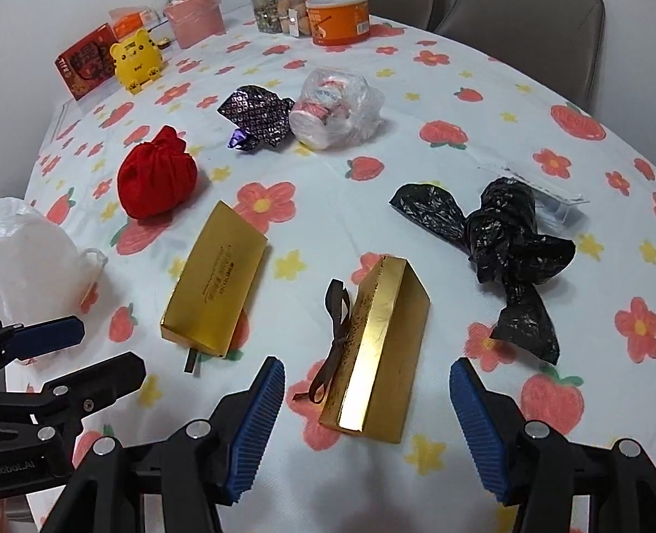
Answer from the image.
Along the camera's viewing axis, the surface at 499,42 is 69 cm out.
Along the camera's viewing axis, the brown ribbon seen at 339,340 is 20 cm out.
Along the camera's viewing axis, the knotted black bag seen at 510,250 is 19 cm out.
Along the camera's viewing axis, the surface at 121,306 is 27 cm out.
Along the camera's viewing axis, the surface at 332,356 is 20 cm out.
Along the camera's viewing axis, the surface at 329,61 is 45 cm out.
